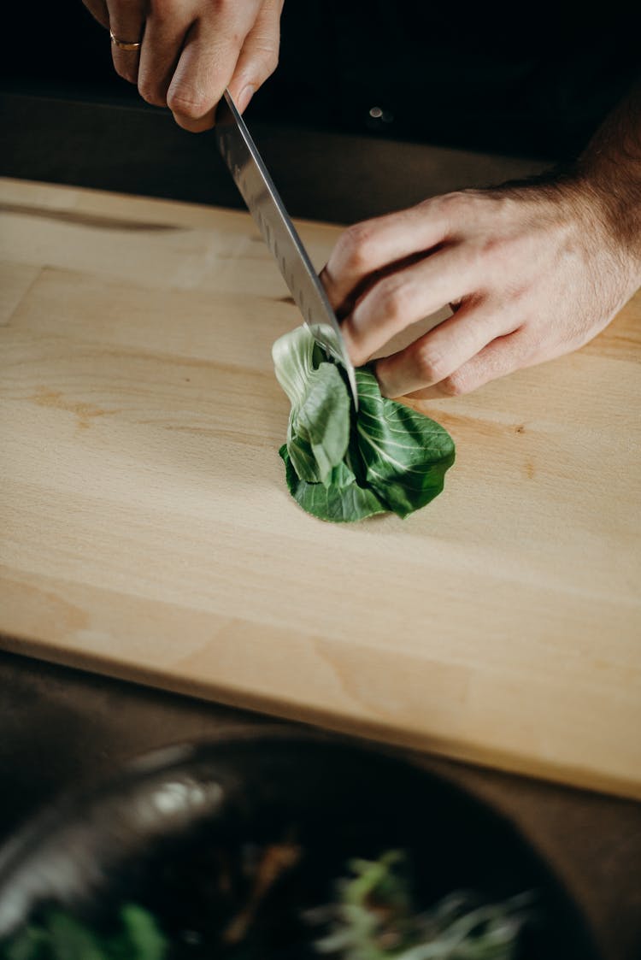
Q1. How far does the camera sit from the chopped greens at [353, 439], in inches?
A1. roughly 22.2 inches

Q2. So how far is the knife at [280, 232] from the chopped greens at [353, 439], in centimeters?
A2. roughly 10.8 centimeters

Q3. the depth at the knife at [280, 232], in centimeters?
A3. roughly 54.7 centimeters

